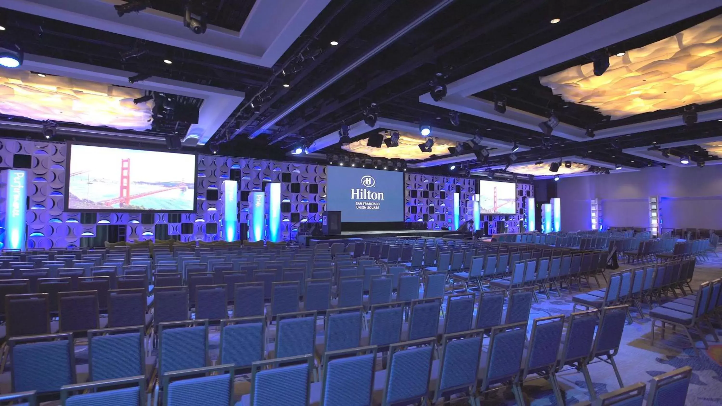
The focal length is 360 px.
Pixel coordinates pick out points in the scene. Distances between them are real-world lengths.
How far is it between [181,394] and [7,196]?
1360cm

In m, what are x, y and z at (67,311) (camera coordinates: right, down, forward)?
(-3.09, 1.14, 3.76)

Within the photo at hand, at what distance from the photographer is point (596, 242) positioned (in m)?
13.2

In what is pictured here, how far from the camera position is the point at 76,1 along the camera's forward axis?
5348 mm

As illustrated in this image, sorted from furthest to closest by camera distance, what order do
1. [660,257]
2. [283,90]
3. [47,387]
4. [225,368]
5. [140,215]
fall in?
[140,215]
[660,257]
[283,90]
[47,387]
[225,368]

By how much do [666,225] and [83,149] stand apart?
99.3 ft

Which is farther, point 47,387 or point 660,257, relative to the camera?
point 660,257

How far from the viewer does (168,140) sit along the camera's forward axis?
12453mm

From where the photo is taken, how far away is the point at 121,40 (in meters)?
6.57

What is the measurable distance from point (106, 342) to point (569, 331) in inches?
145

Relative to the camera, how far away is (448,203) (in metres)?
23.4

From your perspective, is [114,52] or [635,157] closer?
[114,52]

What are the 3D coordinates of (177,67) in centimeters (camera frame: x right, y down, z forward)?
(-394, -292, 768)

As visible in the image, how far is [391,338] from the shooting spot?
351 cm

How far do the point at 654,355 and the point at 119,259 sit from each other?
29.8 ft

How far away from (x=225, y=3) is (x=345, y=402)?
6.08m

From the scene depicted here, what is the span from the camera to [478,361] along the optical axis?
8.89ft

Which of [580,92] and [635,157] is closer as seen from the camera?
[580,92]

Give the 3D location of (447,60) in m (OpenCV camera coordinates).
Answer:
(1.68, -2.78, 6.95)

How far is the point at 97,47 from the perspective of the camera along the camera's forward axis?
6.96 m

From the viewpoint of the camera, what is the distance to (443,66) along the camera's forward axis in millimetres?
6969

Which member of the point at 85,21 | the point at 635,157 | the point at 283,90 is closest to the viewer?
the point at 85,21

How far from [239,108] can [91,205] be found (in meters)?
6.96
